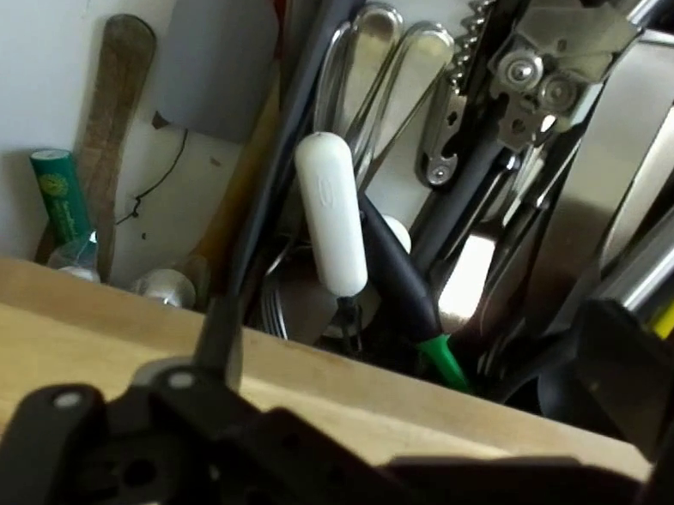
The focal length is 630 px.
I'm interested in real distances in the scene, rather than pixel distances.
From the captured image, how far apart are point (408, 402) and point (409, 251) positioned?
17.7 centimetres

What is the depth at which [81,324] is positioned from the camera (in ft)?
0.662

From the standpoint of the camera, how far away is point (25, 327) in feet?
0.654

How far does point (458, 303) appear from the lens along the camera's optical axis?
15.53 inches

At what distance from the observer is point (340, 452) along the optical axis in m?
0.090

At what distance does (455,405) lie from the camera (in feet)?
0.805

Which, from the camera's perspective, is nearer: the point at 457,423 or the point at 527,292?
the point at 457,423

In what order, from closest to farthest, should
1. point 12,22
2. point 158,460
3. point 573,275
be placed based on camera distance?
point 158,460 < point 12,22 < point 573,275

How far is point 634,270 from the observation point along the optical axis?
37.4cm

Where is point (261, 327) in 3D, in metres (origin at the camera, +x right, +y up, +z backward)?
(-0.048, -0.047, -0.394)

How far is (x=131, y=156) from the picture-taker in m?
0.371

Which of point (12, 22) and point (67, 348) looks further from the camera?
point (12, 22)

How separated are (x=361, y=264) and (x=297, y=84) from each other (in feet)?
0.385

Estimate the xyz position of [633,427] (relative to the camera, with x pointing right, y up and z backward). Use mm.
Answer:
(63, -37, -140)

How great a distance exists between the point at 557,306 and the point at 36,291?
0.312 metres

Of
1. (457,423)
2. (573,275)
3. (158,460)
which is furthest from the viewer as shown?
(573,275)

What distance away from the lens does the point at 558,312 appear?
0.407 m

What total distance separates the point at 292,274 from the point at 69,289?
7.18 inches

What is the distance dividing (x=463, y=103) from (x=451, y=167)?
0.132 ft

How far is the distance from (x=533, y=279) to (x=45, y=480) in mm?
347

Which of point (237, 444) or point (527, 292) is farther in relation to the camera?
point (527, 292)

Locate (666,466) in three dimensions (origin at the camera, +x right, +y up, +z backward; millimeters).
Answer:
(45, -29, -90)

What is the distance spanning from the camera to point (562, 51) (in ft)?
0.990
